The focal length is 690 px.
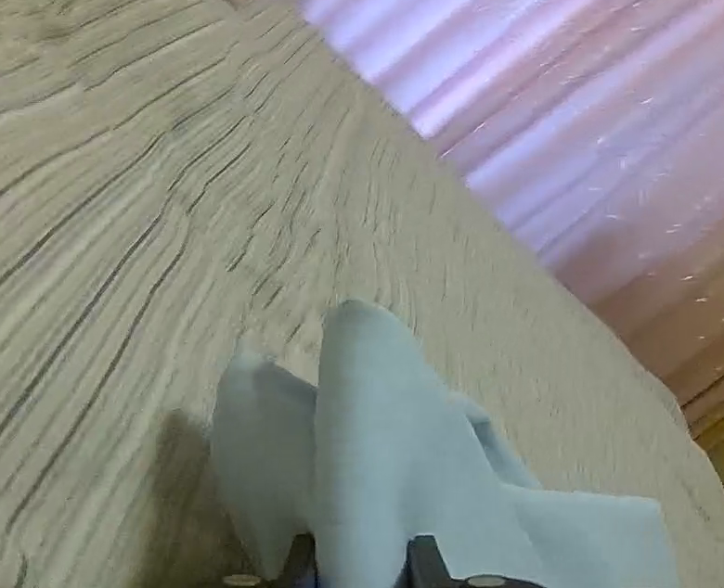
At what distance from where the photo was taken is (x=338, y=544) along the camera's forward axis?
0.127 meters

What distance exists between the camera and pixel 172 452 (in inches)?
8.11

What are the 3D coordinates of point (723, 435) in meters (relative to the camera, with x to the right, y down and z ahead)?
(1.253, 0.457, 2.122)

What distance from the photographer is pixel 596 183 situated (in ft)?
5.703

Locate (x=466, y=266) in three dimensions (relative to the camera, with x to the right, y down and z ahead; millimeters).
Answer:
(124, -34, 823)

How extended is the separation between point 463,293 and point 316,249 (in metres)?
0.295

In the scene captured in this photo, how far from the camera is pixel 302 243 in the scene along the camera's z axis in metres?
0.460

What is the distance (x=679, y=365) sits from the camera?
1.945 metres

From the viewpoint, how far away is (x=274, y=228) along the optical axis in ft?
1.428

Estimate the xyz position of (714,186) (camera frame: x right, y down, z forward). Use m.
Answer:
(0.966, -0.322, 1.725)

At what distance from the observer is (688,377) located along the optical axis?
196.3cm

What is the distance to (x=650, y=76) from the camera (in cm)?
162.1

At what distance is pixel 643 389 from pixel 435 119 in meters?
0.810

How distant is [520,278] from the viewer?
1070 mm

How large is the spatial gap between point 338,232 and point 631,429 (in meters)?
0.713
